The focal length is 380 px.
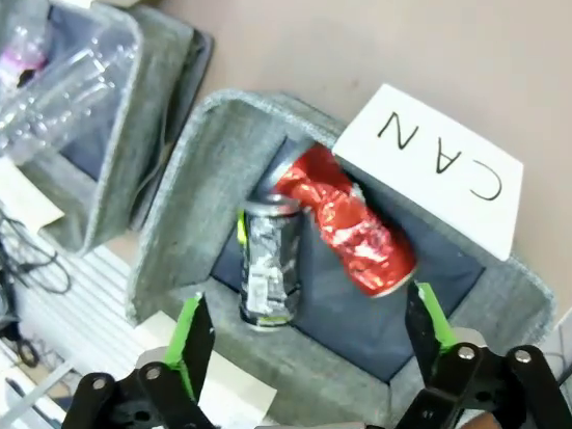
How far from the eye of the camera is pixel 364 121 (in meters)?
0.235

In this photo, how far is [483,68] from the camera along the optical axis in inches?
10.56

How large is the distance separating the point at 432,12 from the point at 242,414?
1.231 feet

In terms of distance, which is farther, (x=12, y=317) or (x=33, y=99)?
(x=12, y=317)

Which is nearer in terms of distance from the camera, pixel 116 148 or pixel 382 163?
pixel 382 163

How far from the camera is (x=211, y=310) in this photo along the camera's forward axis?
0.362 m

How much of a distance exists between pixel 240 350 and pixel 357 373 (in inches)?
4.77

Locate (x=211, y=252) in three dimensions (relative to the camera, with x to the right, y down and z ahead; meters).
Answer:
(-0.072, 0.037, 0.359)

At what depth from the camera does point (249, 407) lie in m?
0.289

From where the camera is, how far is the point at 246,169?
1.056ft

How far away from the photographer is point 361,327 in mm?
352

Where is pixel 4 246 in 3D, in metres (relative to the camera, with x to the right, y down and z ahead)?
(-0.618, 0.071, 0.672)

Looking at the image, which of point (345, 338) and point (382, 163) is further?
point (345, 338)

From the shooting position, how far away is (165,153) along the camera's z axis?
34.8 cm

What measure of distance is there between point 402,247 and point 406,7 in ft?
0.652

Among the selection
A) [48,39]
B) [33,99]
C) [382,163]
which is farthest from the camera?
[48,39]

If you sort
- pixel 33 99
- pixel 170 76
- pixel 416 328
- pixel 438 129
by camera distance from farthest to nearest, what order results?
pixel 33 99 → pixel 170 76 → pixel 438 129 → pixel 416 328

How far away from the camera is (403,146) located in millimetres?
230

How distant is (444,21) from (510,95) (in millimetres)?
82

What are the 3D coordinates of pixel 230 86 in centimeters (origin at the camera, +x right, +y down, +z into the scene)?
(-5.0, -11.5, 32.8)

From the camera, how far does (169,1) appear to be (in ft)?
1.048

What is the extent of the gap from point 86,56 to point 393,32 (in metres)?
0.270

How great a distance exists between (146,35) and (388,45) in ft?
0.624
